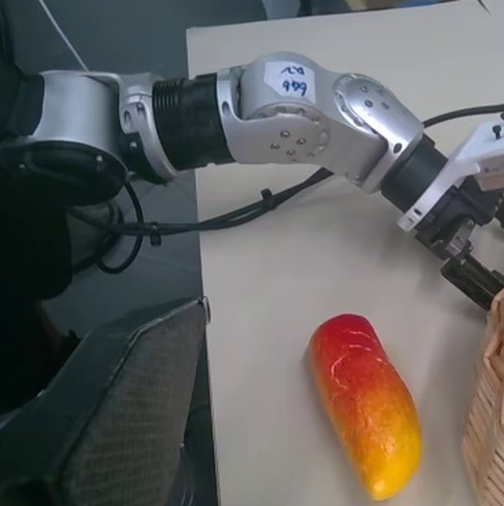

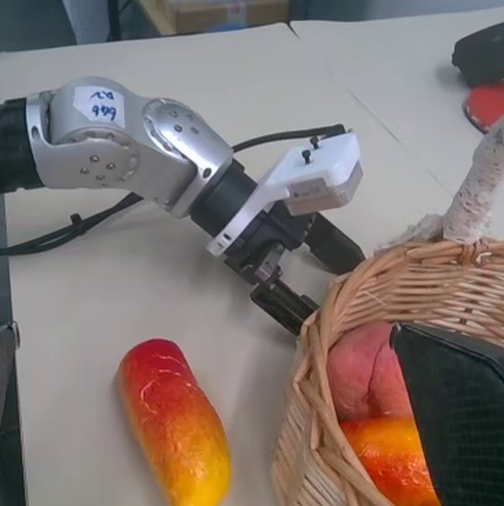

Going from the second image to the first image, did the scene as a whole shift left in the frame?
no
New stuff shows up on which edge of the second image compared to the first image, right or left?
right
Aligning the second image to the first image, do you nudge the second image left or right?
right
